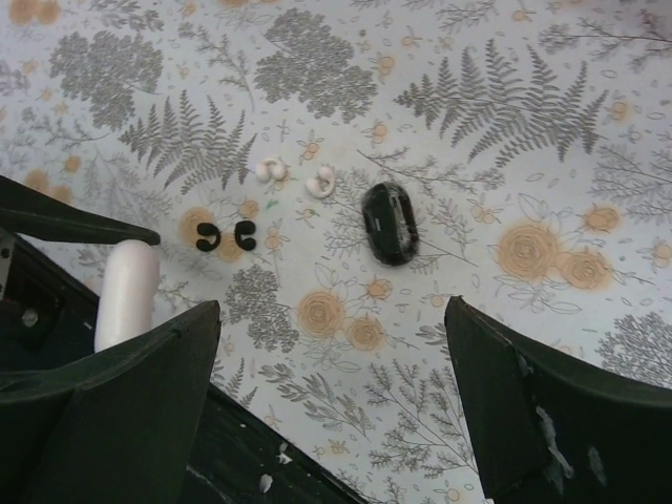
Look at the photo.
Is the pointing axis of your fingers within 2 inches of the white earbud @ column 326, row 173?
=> nope
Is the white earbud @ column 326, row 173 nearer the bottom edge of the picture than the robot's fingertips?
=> Nope.
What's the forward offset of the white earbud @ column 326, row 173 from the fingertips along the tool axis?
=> I'd say 19.6 centimetres.
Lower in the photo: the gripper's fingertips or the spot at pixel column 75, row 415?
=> The spot at pixel column 75, row 415 is lower in the photo.
